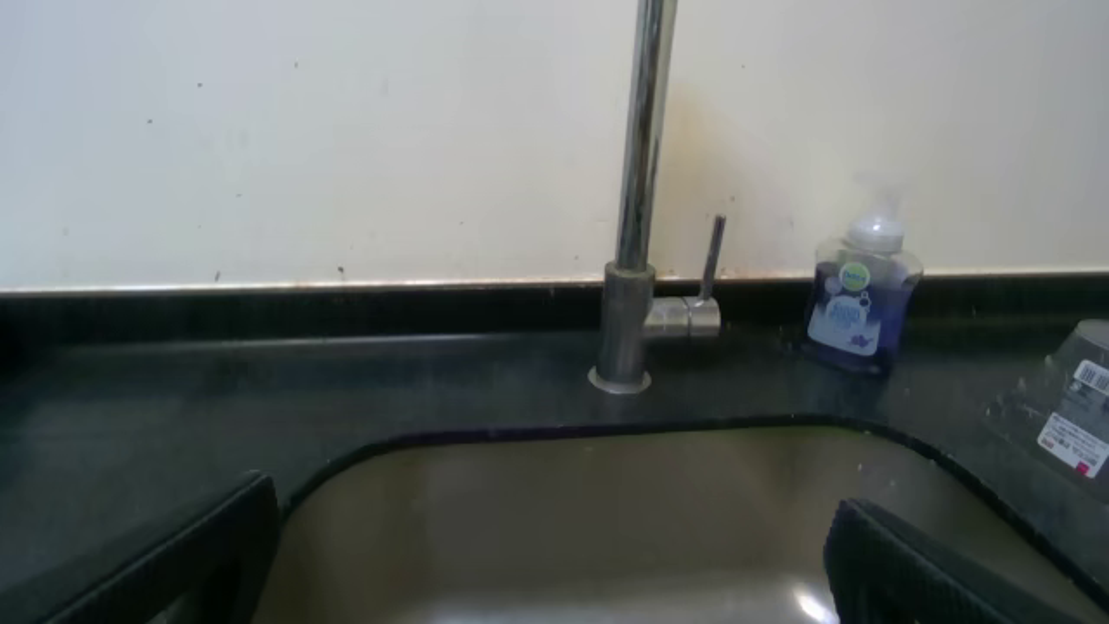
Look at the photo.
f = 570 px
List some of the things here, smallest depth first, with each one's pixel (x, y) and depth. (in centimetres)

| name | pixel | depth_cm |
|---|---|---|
| clear plastic container | [1059, 415] | 36.4 |
| chrome faucet | [631, 314] | 40.3 |
| metal sink | [730, 526] | 41.8 |
| clear plastic container | [865, 279] | 45.1 |

